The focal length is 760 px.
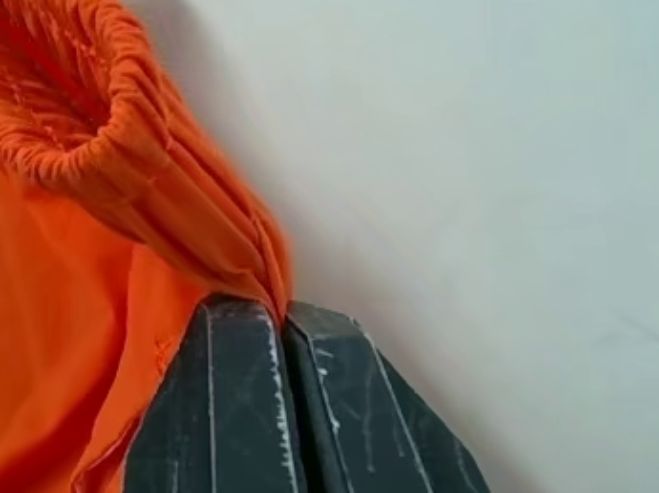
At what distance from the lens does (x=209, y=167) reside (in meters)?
0.08

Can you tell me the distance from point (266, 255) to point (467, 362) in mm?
42

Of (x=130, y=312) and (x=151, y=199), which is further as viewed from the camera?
(x=130, y=312)

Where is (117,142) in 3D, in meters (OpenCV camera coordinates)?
(-0.021, -0.010, 0.071)

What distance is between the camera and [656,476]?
0.10 metres

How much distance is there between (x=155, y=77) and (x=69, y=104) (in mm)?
15

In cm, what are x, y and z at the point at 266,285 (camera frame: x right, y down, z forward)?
(-0.7, 0.4, 8.4)

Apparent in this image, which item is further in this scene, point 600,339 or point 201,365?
point 600,339

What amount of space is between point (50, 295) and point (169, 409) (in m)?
0.09

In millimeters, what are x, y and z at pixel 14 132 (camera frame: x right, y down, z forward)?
(-34, -12, 77)

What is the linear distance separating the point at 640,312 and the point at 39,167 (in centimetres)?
8.4

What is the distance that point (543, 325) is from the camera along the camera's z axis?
4.52 inches

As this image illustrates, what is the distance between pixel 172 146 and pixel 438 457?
4.0 cm

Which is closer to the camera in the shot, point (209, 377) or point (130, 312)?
point (209, 377)

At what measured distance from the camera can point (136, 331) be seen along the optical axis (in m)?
0.12

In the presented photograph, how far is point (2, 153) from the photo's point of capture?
3.00 inches

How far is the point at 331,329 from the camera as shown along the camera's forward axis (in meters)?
0.08

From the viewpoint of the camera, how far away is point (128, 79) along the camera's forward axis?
7.7cm

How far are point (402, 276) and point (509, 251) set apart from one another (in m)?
0.02

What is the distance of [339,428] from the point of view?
6.6 cm

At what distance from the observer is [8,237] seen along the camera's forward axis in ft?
0.54
